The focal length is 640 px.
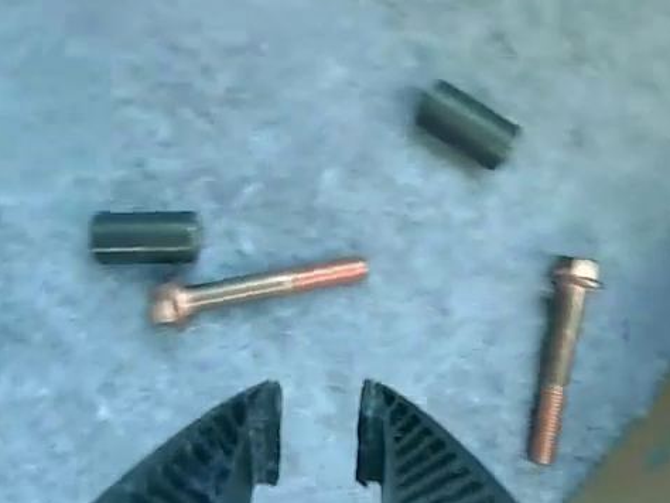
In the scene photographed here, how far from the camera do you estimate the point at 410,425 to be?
0.11 metres

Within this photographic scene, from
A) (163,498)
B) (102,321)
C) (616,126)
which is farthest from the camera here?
(616,126)

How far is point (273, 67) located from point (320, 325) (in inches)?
3.71

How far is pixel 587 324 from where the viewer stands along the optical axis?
0.24 metres

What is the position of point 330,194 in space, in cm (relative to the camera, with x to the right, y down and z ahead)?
(-0.2, -2.1, 23.1)

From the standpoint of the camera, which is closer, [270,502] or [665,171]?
[270,502]

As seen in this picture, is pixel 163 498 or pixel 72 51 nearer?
pixel 163 498

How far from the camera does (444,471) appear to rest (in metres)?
0.10

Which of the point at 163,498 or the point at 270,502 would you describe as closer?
the point at 163,498

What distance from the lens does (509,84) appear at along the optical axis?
9.43 inches

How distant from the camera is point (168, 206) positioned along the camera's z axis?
0.23 meters

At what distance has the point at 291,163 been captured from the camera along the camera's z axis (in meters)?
0.23

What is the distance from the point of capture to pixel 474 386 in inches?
9.10

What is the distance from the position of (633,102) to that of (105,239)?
0.20 meters

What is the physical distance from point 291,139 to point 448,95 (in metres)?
0.06

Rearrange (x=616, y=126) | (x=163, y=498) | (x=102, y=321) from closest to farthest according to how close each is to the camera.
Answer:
1. (x=163, y=498)
2. (x=102, y=321)
3. (x=616, y=126)

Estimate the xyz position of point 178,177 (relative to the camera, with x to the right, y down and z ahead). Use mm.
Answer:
(-55, -26, 227)

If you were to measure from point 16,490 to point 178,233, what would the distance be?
10.5 centimetres

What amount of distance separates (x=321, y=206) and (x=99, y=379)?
0.10 meters

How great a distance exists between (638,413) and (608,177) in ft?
0.29

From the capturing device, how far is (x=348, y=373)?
227 millimetres

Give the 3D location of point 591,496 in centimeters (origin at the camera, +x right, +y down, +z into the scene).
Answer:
(9.1, 8.7, 22.4)

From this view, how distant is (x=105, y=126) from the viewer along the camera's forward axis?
0.740 feet
